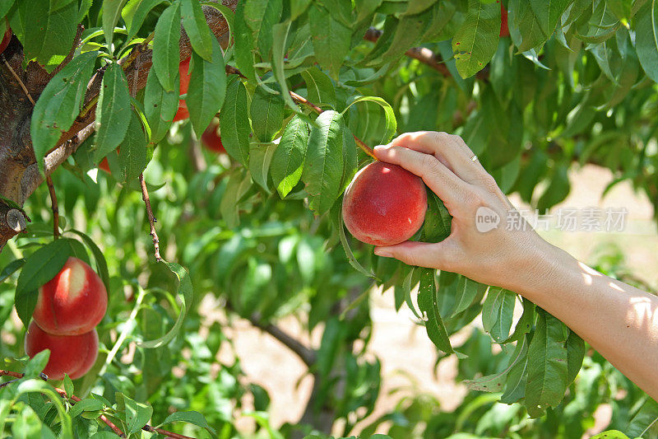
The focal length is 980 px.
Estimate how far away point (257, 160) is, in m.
0.835
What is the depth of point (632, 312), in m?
0.815
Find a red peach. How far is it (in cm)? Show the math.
Location: (384, 204)
Opposite edges: (346, 226), (423, 183)
Apparent span = sqrt((423 - 346)**2 + (226 - 183)**2) = 88 px
Real span ~ 7.5 cm
Depth = focal length * real span / apparent span = 980 * 7.5 / 88 = 83.5 cm
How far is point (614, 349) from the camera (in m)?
0.822
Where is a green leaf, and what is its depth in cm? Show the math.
Location: (60, 104)
Opposite edges: (36, 161), (87, 52)
Apparent span = sqrt((87 - 36)**2 + (161 - 52)**2) = 120 px
Real span ~ 8.8 cm
Depth = focal length * real span / apparent span = 980 * 8.8 / 120 = 71.9 cm
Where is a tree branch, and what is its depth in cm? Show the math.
Location: (150, 217)
Opposite edges: (141, 174), (159, 261)
Apparent span = sqrt((159 - 141)**2 + (261 - 174)**2) = 89 px
Real span ~ 7.5 cm
Depth = focal length * real span / apparent span = 980 * 7.5 / 89 = 82.6 cm
